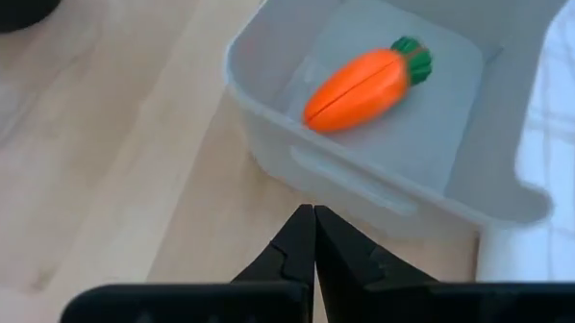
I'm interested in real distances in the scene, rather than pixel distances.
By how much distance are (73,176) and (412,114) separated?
22.0 cm

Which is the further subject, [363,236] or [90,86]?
[90,86]

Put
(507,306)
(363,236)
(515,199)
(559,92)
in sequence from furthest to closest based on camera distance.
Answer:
(559,92) → (515,199) → (363,236) → (507,306)

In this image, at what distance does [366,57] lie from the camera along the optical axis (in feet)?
0.626

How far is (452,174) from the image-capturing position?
198mm

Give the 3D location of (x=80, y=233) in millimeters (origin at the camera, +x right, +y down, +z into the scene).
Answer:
(-114, 40, 170)

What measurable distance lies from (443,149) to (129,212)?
200mm

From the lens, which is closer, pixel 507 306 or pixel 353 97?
pixel 507 306

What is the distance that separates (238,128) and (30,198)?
0.126 m

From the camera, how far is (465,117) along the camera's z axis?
216 millimetres

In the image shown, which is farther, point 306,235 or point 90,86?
point 90,86

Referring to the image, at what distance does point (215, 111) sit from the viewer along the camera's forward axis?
20.8cm

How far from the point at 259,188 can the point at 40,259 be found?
0.401ft

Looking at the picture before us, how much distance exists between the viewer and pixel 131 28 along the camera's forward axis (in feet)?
0.757

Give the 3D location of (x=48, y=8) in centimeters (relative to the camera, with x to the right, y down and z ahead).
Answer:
(-17.3, -11.1, 22.6)

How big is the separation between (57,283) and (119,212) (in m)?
0.045

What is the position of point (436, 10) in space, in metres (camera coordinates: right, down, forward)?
(0.118, -0.120, 0.246)

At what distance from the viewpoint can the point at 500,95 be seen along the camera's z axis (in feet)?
0.623

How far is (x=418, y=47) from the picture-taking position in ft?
0.659

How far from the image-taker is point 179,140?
0.647ft

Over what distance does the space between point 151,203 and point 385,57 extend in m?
0.164

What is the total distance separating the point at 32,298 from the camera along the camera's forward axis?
0.509ft

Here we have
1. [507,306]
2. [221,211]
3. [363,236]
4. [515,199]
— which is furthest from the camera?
[221,211]
